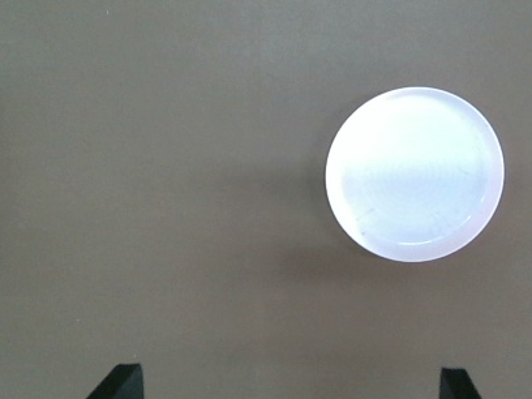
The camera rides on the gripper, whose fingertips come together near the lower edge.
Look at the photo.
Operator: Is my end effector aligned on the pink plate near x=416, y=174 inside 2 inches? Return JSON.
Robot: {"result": false}
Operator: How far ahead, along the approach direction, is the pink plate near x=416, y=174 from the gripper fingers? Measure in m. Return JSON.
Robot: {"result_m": 0.37}
